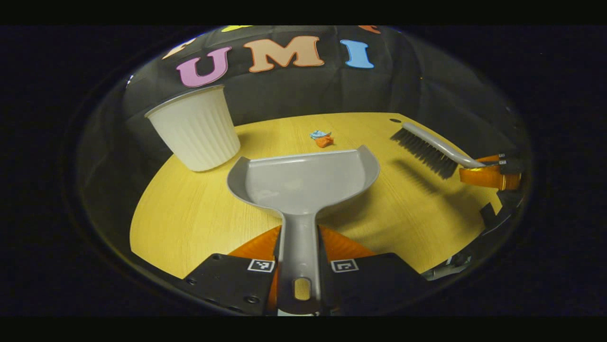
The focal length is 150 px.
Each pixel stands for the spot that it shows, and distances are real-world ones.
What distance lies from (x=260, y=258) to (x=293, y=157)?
0.197m

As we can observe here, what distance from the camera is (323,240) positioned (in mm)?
110

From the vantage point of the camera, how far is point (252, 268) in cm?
6.5

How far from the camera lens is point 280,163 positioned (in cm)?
25.9

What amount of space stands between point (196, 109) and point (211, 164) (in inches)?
6.84

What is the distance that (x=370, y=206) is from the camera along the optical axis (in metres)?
0.233

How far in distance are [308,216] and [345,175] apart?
0.338 ft

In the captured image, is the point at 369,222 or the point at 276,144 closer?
the point at 369,222

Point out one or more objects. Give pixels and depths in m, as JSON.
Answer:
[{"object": "dustpan", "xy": [303, 183], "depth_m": 0.225}]

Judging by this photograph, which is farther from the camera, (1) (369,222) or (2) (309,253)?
(1) (369,222)

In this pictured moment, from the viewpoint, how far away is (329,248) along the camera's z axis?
0.320 ft

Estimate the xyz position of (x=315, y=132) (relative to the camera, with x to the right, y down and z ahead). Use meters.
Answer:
(0.042, -0.154, 0.476)

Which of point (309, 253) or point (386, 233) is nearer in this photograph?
point (309, 253)

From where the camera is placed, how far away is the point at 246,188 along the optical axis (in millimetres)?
227

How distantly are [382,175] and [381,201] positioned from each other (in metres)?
0.084

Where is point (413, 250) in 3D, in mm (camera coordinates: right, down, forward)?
(162, 126, 150)

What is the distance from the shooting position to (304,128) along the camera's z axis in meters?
0.547

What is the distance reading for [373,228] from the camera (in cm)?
19.6
